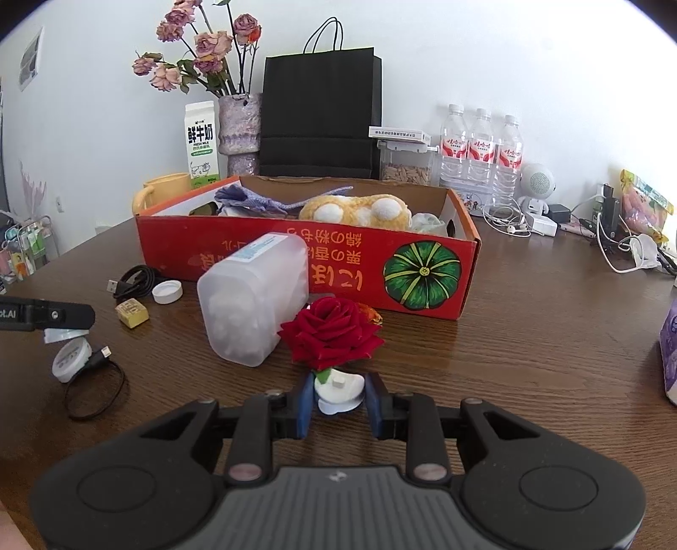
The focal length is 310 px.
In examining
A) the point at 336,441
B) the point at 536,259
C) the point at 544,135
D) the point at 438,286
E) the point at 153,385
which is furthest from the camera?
the point at 544,135

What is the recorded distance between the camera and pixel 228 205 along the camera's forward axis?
0.300 m

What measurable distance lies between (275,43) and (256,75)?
3.94 inches

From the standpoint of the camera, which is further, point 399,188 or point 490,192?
point 490,192

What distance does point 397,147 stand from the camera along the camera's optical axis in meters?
0.536

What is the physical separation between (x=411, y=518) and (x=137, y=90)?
1.235m

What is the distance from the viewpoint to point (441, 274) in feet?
0.754

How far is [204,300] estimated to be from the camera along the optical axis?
7.11 inches

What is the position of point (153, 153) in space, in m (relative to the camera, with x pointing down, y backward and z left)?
(-0.504, -0.821, 0.615)

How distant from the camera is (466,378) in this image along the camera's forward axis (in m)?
0.194

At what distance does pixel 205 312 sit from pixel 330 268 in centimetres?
10.6

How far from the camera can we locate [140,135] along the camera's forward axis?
0.798m

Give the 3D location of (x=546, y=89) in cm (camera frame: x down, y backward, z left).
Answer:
(-48.8, -46.6, -46.7)

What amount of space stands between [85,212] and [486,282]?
5.167 ft

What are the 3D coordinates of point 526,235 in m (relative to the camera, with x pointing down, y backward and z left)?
(-0.127, -0.488, -0.338)

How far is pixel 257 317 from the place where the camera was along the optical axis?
0.175 meters

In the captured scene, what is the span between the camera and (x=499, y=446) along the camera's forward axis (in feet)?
0.202

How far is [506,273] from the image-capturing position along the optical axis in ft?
1.115

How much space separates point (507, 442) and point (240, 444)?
63mm

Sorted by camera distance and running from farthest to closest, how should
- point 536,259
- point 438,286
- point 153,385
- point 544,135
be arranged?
point 544,135
point 536,259
point 438,286
point 153,385

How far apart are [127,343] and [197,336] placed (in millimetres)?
64

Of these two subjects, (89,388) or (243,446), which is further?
(89,388)

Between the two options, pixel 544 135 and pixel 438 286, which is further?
pixel 544 135
